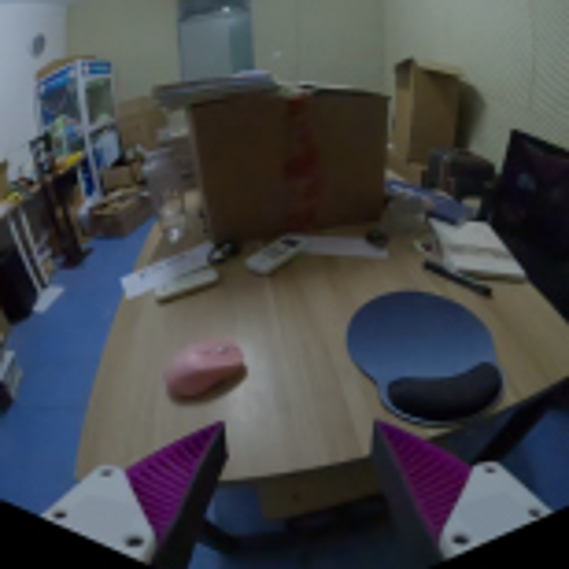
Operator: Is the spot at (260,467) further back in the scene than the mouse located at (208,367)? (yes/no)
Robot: No.
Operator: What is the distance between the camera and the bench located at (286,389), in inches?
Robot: 15.1 inches.
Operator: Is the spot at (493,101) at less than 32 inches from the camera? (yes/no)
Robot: No.
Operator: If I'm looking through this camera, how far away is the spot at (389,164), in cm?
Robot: 241.1 centimeters.
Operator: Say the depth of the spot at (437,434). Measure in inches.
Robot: 11.9 inches.
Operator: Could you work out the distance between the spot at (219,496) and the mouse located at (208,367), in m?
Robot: 0.791 meters.
